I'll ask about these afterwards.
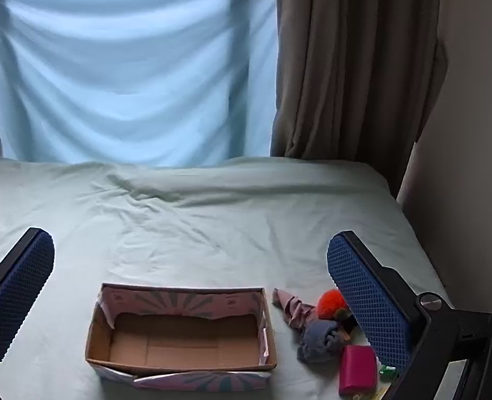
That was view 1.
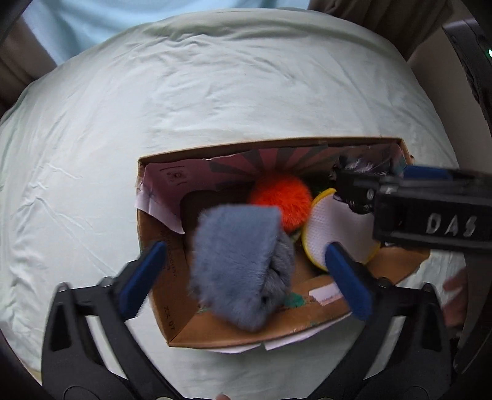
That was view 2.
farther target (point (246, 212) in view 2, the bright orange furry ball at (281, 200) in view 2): bright orange furry ball at (281, 200) in view 2
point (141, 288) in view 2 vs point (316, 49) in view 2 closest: point (141, 288) in view 2
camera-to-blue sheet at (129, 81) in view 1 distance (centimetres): 105.0
